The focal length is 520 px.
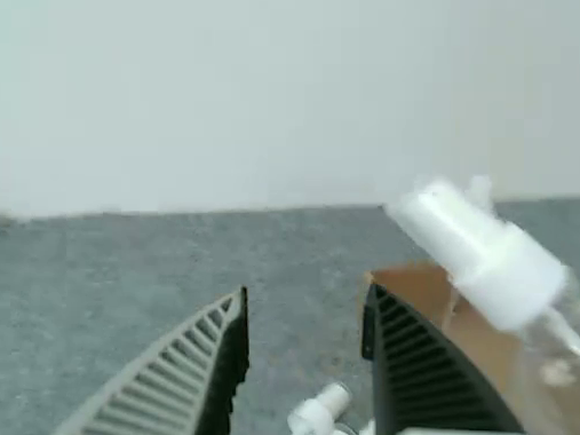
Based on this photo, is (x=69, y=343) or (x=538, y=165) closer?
(x=69, y=343)

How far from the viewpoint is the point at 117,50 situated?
1.776 feet

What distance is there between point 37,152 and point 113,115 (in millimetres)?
103

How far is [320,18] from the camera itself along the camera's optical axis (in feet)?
1.772

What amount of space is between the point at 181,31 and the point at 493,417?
0.524 metres

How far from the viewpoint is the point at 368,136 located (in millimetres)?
637

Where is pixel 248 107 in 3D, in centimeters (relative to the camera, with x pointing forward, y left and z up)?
(59.8, 4.8, 12.8)

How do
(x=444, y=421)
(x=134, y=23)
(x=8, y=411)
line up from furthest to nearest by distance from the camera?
1. (x=134, y=23)
2. (x=8, y=411)
3. (x=444, y=421)

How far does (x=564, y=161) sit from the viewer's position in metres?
0.674

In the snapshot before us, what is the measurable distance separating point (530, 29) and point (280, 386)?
1.508 ft

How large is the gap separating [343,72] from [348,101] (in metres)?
0.037

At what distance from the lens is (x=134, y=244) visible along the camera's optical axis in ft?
1.762

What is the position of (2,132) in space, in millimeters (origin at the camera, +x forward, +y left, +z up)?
(590, 322, 96)

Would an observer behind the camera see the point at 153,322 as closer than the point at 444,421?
No

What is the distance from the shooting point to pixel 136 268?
0.510 m

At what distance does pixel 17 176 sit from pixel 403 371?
634 millimetres

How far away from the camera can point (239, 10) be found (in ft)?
1.724

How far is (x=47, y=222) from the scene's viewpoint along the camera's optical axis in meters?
0.562

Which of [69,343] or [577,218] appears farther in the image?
[577,218]

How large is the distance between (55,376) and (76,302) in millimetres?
80

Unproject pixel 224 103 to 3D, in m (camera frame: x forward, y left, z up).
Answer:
(0.594, 0.075, 0.131)

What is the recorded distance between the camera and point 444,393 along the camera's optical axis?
0.088m

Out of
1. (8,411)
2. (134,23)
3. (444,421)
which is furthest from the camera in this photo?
(134,23)
